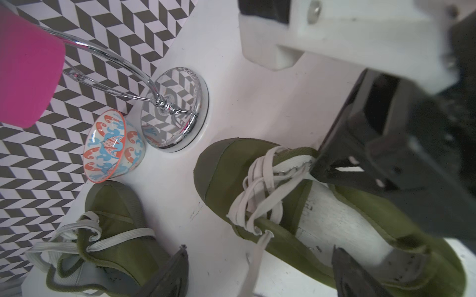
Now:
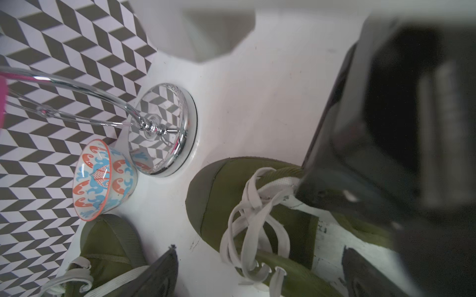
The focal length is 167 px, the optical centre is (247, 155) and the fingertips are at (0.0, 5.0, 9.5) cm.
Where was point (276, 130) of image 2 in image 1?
[279, 119]
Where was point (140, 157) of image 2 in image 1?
[150, 132]
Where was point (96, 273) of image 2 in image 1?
[103, 227]
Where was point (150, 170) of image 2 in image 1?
[159, 144]
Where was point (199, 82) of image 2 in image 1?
[214, 71]
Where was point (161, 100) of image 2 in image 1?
[172, 83]
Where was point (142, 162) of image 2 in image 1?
[152, 137]
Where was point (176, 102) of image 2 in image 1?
[187, 87]
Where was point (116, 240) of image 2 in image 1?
[122, 203]
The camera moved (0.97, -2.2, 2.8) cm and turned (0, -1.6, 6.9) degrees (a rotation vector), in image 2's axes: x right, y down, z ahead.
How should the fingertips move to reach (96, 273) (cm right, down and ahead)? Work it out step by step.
Match in image 1: (103, 227)
Lens distortion: small
Without the rotation = (103, 227) rotated by (0, 1.6, -6.9) degrees = (120, 242)
Disparity in y = 242 - 273 = -31 px
Pixels from centre = 242 - 155 = 87 px
Depth = (focal length * move down - pixels from centre * move ahead) / disparity = (167 * (-2.2) - 87 * 2.8) / (-31) = (-367.4 - 243.6) / (-31) = -611 / (-31) = 19.7 cm
Right of the camera: about -18.1 cm
Down from the camera: about 13.1 cm
From the fingertips = (right, down, depth) - fingertips = (-18.1, 13.1, 19.7) - (0.0, 5.0, 9.5) = (-18.1, 8.1, 10.2) cm
If I closed now, would that point be between the fingertips? no
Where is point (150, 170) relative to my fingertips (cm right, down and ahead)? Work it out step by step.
Match in image 1: (159, 144)
Lens distortion: small, but non-square pixels can throw off triangulation
Estimated depth: about 26.3 cm
Right of the camera: about -15.5 cm
Down from the camera: about 2.2 cm
From the fingertips = (right, down, depth) - fingertips = (-15.5, 2.2, 26.3) - (0.0, 5.0, 9.5) = (-15.5, -2.8, 16.8) cm
If I closed now, would that point be between the fingertips? no
